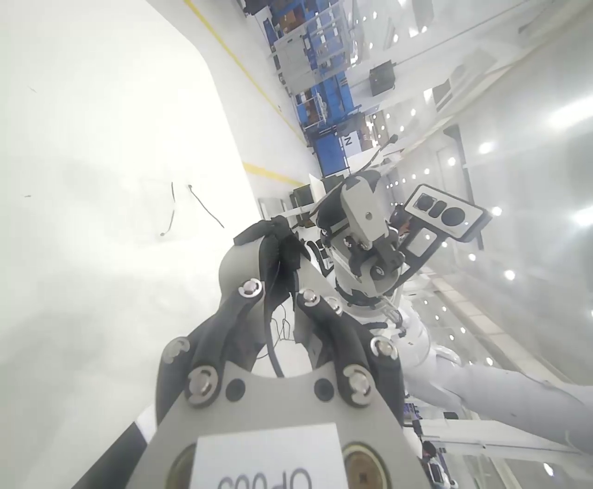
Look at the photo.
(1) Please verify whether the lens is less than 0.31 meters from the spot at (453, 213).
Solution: yep
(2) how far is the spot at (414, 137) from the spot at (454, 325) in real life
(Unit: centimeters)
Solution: 486.5 centimeters
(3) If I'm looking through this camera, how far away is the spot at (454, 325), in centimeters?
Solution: 495.1 centimeters
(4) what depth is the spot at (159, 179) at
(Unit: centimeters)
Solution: 30.7 centimeters
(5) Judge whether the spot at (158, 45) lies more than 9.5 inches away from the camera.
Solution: yep
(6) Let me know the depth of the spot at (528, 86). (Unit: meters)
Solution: 3.343 meters
